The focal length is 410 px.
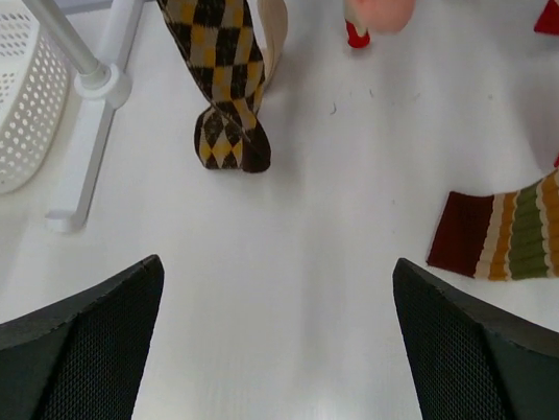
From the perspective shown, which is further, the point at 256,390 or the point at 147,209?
the point at 147,209

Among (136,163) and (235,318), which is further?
(136,163)

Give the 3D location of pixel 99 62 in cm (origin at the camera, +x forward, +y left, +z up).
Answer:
(46.1, 20.2, 16.5)

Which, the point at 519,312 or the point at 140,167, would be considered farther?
the point at 140,167

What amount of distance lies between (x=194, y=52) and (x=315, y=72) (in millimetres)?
232

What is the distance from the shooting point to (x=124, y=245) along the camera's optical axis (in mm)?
412

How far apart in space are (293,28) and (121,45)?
0.211 m

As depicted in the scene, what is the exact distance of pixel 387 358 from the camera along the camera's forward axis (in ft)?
1.055

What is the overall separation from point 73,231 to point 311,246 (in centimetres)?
25.3

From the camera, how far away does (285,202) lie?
1.294ft

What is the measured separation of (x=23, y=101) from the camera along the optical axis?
41.7 cm

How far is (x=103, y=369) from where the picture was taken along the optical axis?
10.2cm

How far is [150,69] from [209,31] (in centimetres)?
28.9

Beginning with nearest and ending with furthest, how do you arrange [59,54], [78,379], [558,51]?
[78,379]
[558,51]
[59,54]

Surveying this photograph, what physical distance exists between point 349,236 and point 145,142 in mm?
252

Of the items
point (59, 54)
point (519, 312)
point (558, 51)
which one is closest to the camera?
point (519, 312)

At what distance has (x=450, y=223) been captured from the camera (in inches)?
13.77

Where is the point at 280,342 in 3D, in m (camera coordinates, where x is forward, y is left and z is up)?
(0.344, -0.001, -0.112)

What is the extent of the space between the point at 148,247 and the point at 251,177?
12.4cm

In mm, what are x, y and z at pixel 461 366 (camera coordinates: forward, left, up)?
(92, -42, -36)

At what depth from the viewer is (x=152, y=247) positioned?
15.90 inches

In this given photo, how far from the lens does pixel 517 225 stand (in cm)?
29.6

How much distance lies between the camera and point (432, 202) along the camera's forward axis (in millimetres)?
365
